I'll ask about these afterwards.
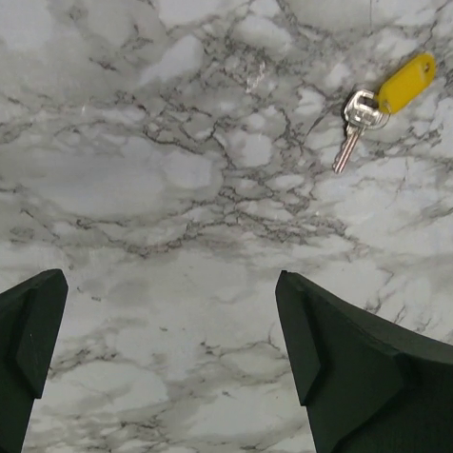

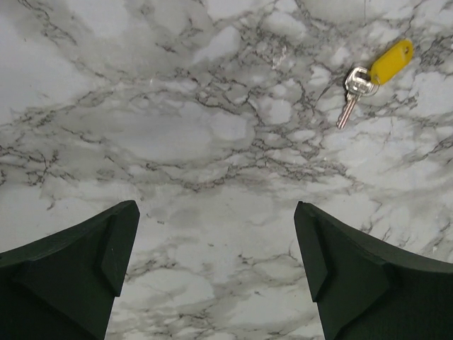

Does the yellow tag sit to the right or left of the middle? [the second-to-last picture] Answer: Right.
